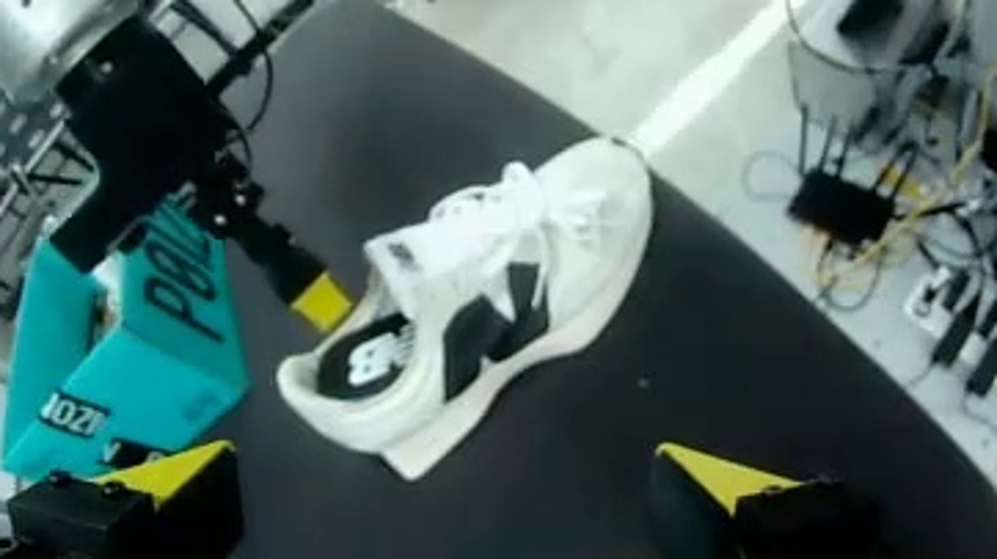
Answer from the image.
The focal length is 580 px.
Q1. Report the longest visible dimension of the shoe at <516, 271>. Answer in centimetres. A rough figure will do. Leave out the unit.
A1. 28

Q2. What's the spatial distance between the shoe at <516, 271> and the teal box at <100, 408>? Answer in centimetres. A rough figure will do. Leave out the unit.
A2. 42

